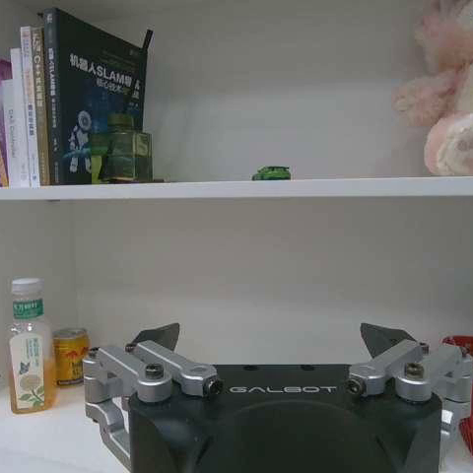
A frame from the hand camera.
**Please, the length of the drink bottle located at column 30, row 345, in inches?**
8.1

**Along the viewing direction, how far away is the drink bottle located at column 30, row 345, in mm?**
576

